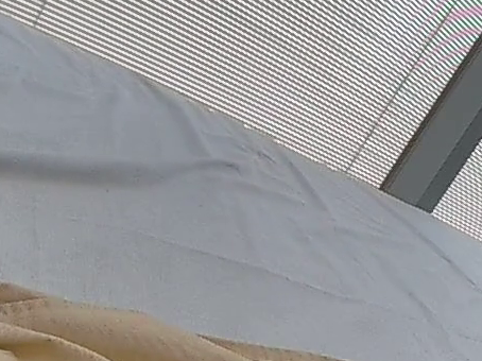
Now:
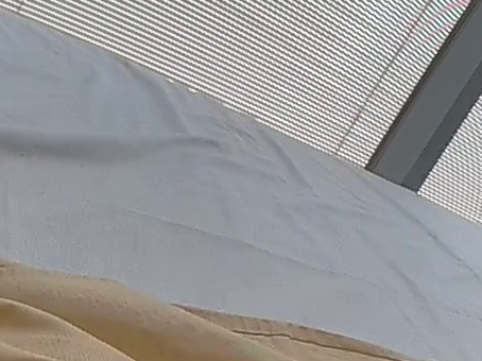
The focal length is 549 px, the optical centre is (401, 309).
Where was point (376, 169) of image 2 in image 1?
[391, 190]
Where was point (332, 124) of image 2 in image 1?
[344, 139]
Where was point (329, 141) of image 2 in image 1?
[341, 157]
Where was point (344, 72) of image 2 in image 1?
[360, 92]
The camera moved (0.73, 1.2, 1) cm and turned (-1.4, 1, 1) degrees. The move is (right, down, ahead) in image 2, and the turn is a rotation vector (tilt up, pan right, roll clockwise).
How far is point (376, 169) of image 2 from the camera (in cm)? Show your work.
In image 1: (391, 190)
Lens distortion: small
Corrected for the turn = (391, 190) rotated by (1.4, -1, -1) degrees = (379, 176)
Parallax in y = 176 − 169 = 7 px, too small to triangulate
Depth ≈ 142.7 cm
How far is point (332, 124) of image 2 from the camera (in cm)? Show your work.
In image 1: (344, 139)
Lens distortion: too large to triangulate
Depth ≈ 132.9 cm
